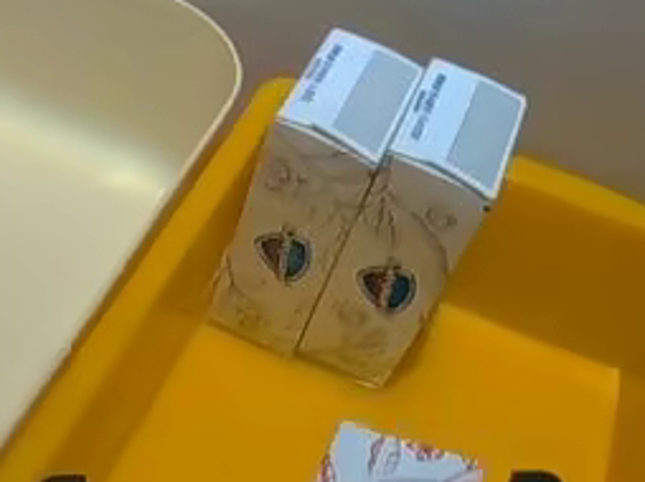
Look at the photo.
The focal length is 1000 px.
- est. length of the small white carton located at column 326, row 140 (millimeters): 111
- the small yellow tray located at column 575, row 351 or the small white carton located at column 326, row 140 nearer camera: small white carton
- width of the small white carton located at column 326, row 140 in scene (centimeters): 3
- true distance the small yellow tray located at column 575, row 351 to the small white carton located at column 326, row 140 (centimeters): 16
